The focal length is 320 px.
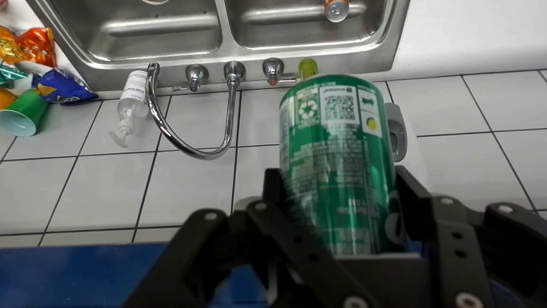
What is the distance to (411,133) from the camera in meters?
0.664

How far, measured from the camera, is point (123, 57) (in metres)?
0.834

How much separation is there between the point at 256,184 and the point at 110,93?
528mm

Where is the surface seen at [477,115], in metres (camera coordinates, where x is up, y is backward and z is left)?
(0.096, -0.779, -0.503)

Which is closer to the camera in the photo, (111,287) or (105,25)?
(111,287)

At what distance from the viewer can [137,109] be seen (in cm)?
79.0

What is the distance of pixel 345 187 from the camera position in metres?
0.132

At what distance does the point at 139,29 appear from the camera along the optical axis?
85.5 cm

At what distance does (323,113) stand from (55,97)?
937 mm

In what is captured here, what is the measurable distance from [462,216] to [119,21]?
3.150 feet

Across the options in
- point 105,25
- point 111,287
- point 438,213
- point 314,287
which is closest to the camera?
point 314,287

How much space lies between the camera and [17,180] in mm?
773

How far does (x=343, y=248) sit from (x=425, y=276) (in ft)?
0.128

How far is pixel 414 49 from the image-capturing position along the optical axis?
0.800 metres

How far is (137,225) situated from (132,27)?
1.738 feet

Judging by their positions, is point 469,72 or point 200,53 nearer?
point 200,53

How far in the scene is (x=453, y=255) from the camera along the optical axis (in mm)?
84

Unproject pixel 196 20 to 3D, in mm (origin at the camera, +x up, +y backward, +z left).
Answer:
(355, -843, 205)

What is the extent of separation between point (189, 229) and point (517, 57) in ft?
3.333

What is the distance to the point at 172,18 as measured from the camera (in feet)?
2.777

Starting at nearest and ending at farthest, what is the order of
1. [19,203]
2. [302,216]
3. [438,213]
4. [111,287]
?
[438,213]
[302,216]
[111,287]
[19,203]

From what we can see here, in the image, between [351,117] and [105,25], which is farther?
[105,25]

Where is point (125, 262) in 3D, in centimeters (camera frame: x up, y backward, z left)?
(-9.4, -27.7, 12.8)
